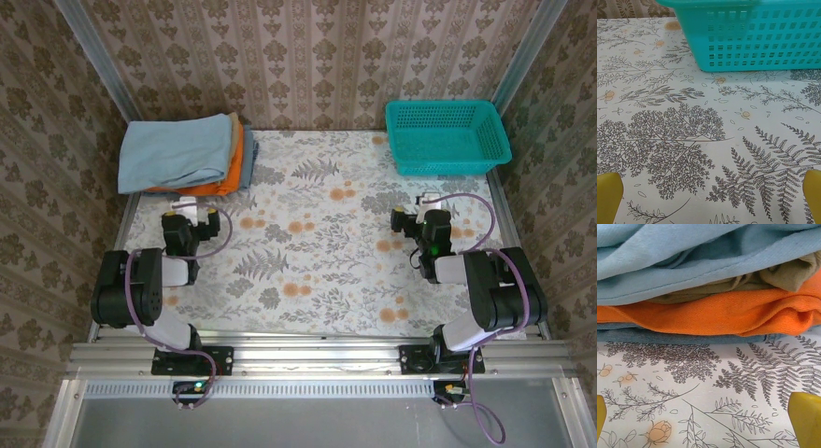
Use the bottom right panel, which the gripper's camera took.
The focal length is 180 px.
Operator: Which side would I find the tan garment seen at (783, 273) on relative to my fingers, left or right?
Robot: right
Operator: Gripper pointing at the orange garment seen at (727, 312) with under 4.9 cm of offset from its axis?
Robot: yes
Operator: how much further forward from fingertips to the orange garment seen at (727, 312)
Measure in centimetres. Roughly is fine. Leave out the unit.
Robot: 8
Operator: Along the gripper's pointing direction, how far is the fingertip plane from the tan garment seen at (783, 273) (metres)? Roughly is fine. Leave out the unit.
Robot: 0.06
